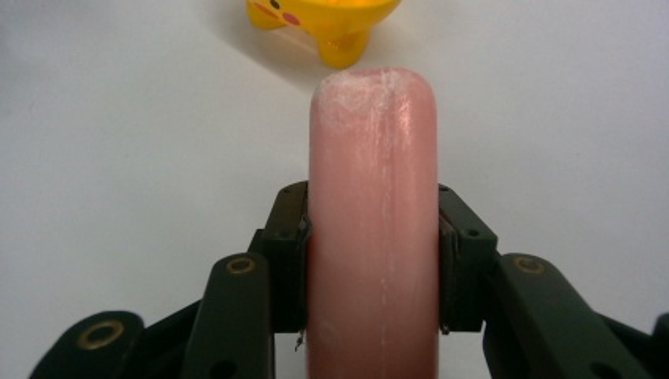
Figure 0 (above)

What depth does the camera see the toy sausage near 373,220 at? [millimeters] about 75 mm
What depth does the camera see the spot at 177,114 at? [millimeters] about 219 mm
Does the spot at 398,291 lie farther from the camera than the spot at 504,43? nope
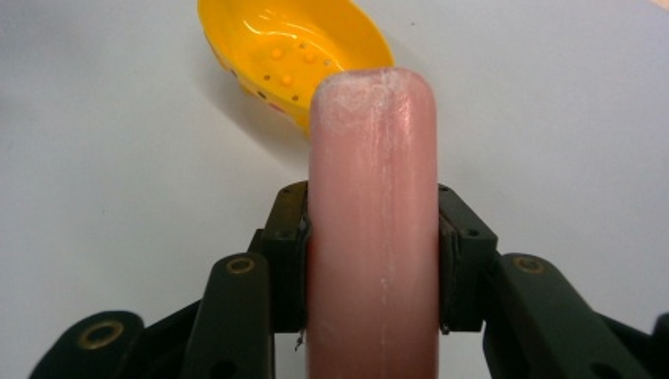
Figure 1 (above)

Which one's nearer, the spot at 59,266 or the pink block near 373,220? the pink block near 373,220
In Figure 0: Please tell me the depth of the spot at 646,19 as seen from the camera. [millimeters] about 202 mm
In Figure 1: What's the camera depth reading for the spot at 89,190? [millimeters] about 219 mm
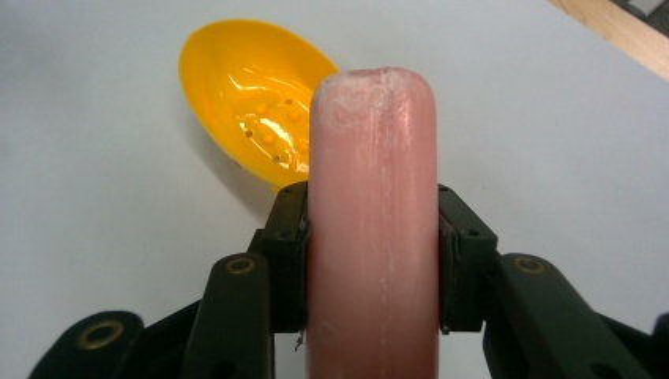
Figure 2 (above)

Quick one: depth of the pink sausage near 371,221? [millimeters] about 75 mm
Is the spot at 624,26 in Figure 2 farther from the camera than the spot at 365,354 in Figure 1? yep
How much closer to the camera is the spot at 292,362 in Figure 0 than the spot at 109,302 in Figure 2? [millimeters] 34 mm
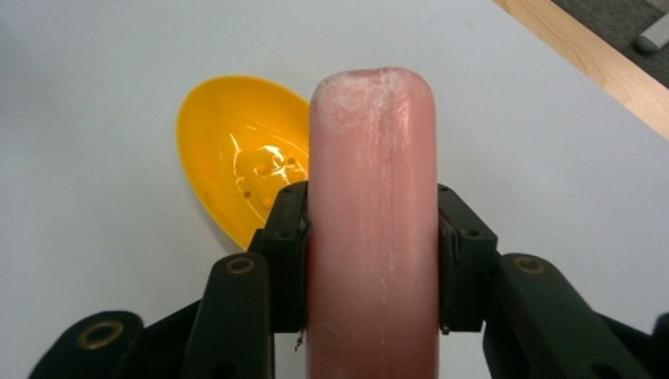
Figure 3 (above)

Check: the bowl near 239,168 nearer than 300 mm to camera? yep
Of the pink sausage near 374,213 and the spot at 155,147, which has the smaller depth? the pink sausage near 374,213
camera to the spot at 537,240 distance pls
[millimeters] about 209 mm
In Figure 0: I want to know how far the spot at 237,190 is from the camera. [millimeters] about 199 mm
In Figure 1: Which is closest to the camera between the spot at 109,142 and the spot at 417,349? the spot at 417,349
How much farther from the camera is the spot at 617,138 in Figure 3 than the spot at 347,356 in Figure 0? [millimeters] 157 mm
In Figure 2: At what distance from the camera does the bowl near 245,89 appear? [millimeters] about 204 mm
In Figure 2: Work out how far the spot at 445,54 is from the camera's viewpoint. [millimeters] about 248 mm
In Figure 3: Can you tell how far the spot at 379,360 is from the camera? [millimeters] about 74 mm
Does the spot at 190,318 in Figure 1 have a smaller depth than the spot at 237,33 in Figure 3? yep
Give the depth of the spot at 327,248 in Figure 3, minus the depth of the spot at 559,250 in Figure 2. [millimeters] -124 mm
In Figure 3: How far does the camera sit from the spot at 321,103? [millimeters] about 80 mm
